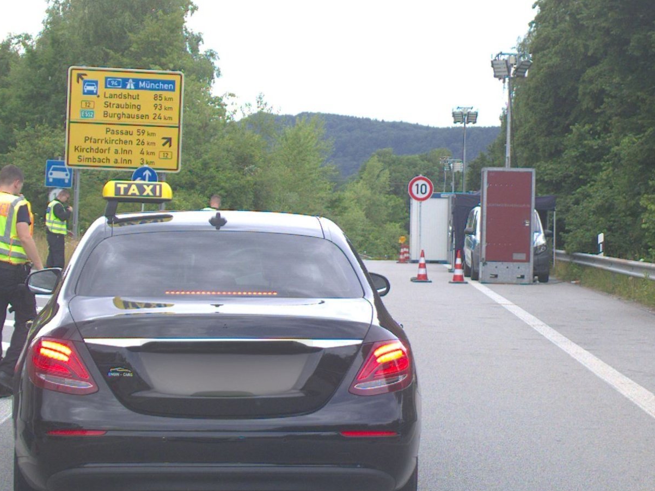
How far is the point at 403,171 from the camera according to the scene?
44.2m

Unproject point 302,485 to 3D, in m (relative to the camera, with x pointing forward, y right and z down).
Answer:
(7.59, -0.10, 0.97)

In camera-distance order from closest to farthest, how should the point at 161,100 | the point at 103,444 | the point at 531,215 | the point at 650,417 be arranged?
the point at 103,444, the point at 650,417, the point at 531,215, the point at 161,100

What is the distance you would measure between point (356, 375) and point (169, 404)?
0.78m

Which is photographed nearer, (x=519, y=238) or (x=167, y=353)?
(x=167, y=353)

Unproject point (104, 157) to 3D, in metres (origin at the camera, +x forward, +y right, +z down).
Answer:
(53.79, -6.41, -2.52)

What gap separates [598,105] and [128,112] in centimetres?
1683

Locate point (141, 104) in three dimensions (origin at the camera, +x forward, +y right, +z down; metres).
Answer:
(53.87, -5.37, -4.04)

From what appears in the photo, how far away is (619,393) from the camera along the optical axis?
1573cm

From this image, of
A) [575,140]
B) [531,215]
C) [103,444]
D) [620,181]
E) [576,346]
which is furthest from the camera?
[575,140]

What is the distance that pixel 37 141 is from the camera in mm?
73643

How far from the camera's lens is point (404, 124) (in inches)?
1734

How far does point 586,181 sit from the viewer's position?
60362 millimetres

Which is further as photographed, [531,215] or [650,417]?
[531,215]

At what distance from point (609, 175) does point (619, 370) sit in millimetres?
41432

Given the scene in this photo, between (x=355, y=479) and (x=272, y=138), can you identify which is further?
(x=272, y=138)

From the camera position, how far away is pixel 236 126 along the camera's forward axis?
6648 cm

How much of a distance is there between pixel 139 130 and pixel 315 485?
4684cm

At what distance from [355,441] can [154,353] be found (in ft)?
3.22

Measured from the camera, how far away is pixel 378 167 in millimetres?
44039

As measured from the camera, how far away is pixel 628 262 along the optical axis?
39.9 meters

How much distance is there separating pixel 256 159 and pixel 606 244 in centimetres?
2054

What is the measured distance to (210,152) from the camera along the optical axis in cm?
6560
